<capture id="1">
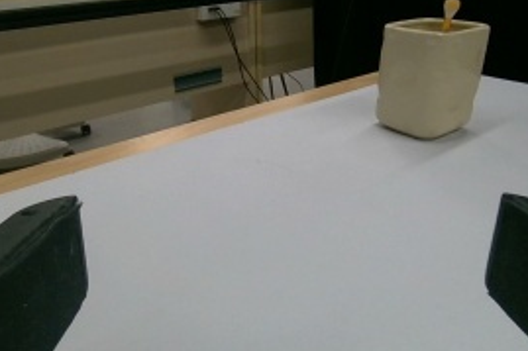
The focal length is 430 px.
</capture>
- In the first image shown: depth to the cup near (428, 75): 0.406 m
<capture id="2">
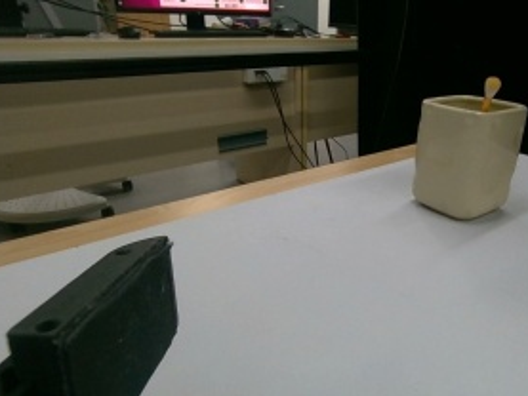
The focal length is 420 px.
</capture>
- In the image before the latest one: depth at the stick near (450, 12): 0.372 m
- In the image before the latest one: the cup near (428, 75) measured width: 0.100 m
